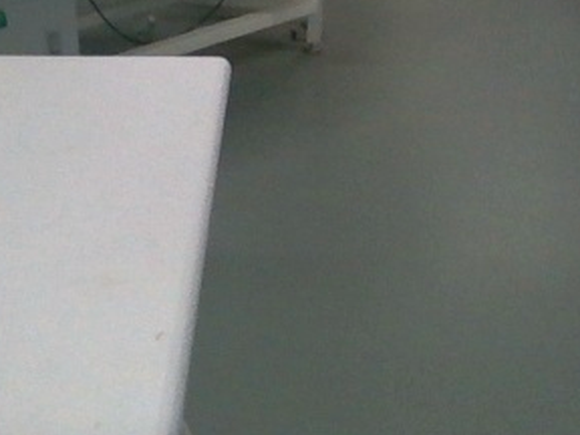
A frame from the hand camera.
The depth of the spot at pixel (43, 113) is 26.6 inches.
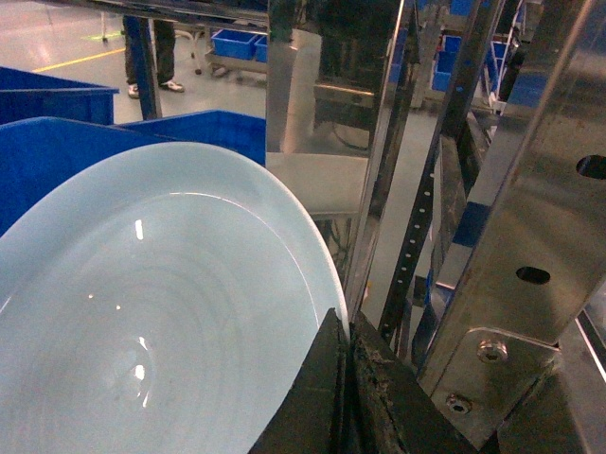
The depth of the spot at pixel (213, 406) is 4.8 inches.
